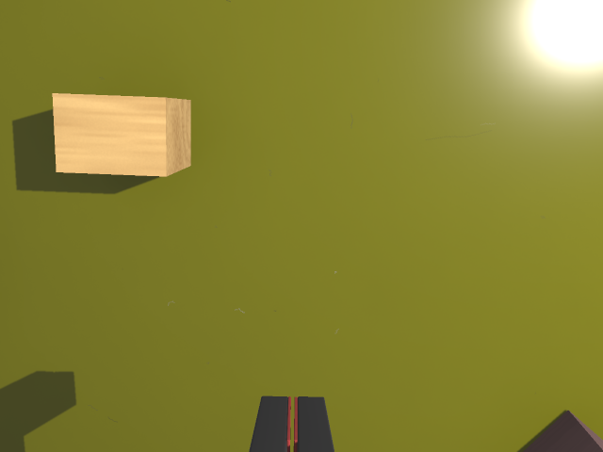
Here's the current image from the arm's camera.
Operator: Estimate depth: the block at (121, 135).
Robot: 22.1cm
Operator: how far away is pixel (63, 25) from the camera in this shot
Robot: 25.7cm
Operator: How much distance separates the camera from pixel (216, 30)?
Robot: 25.6cm
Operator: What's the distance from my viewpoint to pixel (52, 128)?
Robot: 26.6cm
